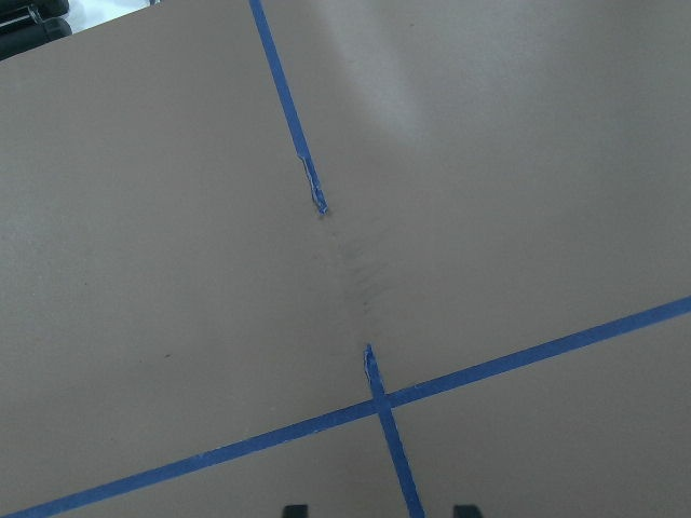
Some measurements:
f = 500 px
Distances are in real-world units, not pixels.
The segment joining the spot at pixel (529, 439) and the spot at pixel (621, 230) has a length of sixteen centimetres.
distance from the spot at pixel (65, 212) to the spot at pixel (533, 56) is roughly forty-one centimetres
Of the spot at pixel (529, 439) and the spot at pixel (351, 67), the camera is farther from the spot at pixel (351, 67).
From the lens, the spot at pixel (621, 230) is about thirty-six centimetres away.
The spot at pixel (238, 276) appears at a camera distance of thirty-nine centimetres.
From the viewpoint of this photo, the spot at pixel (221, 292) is thirty-nine centimetres away.
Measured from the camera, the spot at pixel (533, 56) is forty-one centimetres away.
